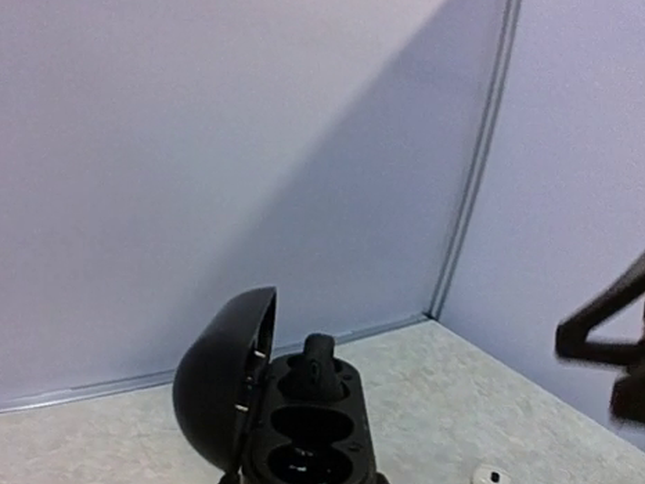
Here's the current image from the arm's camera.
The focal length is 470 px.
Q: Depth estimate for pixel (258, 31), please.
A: Approx. 557 millimetres
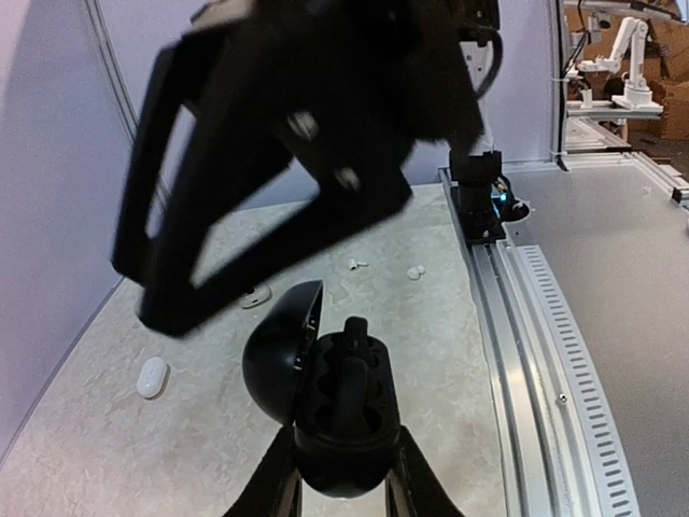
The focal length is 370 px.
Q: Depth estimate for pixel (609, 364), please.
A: Approx. 332 millimetres
